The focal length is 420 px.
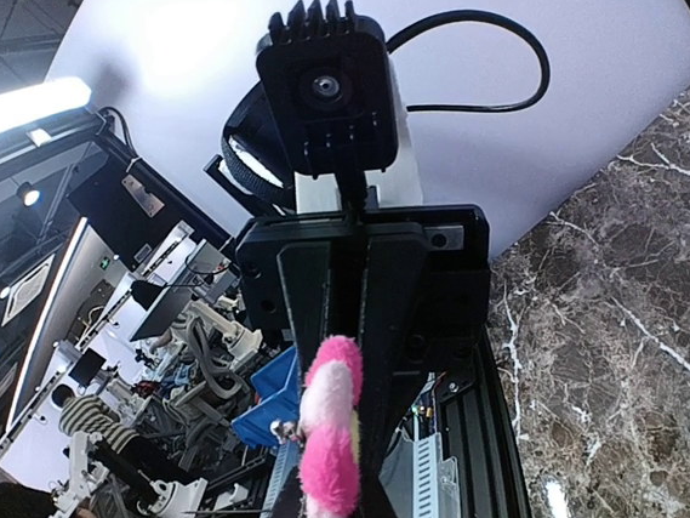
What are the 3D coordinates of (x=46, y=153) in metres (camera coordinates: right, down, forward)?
(-0.507, -0.184, 0.567)

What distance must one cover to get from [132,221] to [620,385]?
0.932 m

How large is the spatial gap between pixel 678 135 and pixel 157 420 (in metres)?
3.660

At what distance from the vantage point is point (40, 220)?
3.764 meters

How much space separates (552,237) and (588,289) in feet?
0.522

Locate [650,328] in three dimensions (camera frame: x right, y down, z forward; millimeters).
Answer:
(332, 72, 362)

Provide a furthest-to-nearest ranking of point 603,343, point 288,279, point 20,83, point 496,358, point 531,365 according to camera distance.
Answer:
point 20,83
point 496,358
point 531,365
point 603,343
point 288,279

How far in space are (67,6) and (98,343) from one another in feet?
9.637

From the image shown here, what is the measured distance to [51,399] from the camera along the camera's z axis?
2.552 metres

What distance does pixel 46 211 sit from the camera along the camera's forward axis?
12.457 feet

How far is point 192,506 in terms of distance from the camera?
0.068m

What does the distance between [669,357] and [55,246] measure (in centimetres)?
560.3

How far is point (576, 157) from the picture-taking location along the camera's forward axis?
0.644 meters

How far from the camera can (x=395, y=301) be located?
125 mm

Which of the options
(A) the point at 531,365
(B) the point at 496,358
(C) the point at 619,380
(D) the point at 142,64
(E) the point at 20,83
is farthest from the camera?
(E) the point at 20,83

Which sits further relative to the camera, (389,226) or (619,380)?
(619,380)

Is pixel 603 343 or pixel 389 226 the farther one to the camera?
pixel 603 343

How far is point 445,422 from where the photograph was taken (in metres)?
0.524

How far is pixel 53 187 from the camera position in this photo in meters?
3.703

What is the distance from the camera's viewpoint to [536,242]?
64.6 cm

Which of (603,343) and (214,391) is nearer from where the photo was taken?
(603,343)

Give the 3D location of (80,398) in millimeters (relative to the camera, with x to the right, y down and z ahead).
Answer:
(-1852, 971, 2390)

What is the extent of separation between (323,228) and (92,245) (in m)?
5.897
